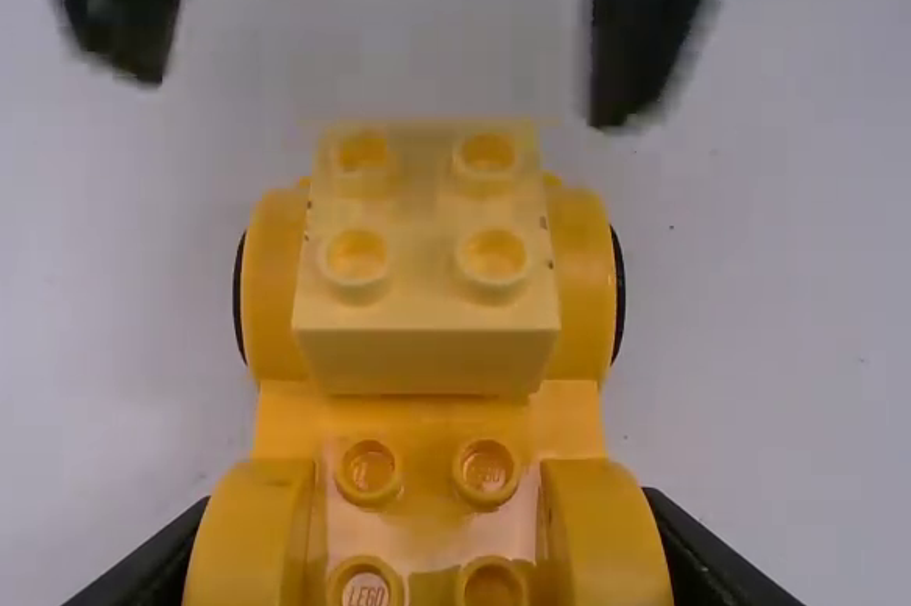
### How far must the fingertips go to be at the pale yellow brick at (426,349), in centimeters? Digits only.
3.5

